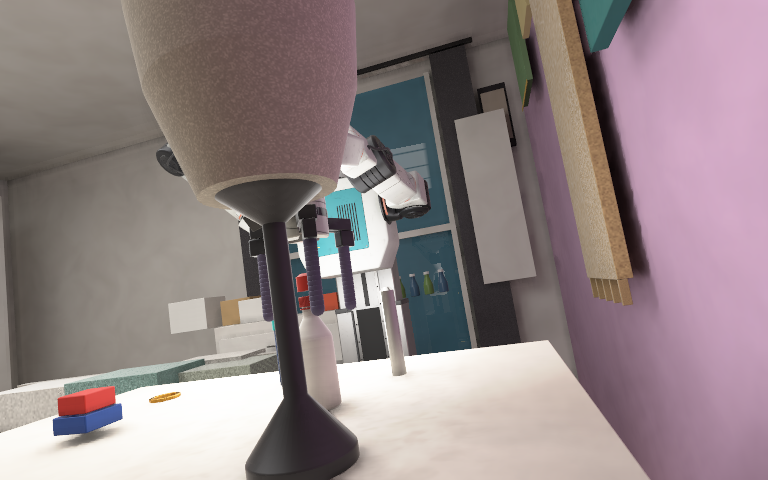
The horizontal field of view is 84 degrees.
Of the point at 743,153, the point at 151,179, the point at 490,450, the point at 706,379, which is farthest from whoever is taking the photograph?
the point at 151,179

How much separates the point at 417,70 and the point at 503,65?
65.4 centimetres

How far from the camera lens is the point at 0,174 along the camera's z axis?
4.237 m

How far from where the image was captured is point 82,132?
363.4 cm

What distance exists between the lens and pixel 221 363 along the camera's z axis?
1988mm

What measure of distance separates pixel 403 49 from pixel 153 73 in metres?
3.086

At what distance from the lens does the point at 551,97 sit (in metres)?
1.569

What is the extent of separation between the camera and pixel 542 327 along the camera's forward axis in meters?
2.981

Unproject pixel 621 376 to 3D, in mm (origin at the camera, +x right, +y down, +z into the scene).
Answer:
(944, 542, 1687)

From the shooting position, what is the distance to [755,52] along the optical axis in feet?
1.926

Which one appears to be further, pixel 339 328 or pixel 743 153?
pixel 339 328

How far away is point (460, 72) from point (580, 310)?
1.873 metres

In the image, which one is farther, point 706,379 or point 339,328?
point 339,328

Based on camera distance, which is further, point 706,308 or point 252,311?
point 252,311

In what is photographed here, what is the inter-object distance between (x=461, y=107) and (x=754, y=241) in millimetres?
2617

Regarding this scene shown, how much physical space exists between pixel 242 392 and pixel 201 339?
3.264m

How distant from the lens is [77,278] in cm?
408.9

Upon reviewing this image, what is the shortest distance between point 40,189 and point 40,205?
0.164 meters

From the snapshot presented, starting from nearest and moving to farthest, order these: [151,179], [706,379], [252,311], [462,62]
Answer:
[706,379]
[252,311]
[462,62]
[151,179]

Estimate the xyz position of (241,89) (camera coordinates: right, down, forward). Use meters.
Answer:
(-0.111, -0.117, 0.331)

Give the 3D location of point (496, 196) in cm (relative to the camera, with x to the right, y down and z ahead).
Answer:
(78.7, -30.4, 297.0)

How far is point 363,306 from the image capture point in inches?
58.83

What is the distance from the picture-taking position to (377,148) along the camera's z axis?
91.8 centimetres
